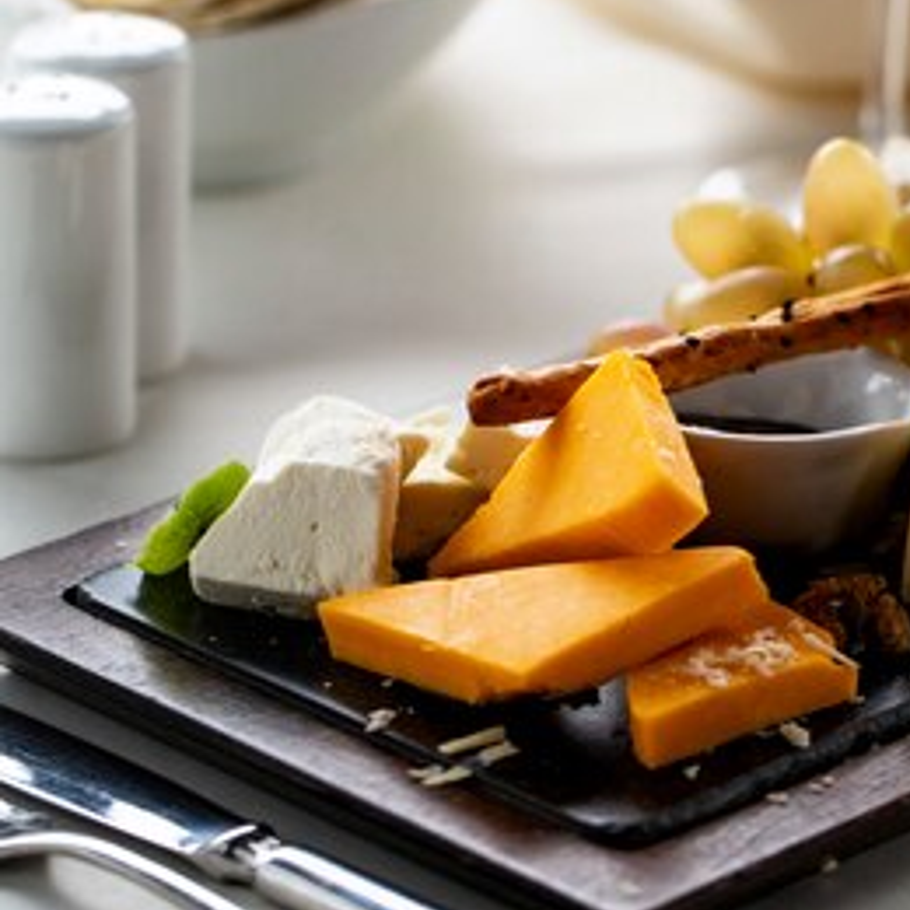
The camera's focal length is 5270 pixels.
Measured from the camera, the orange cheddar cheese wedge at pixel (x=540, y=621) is 91.8 centimeters away.
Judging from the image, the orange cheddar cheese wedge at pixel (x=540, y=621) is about 7.7 centimeters long.
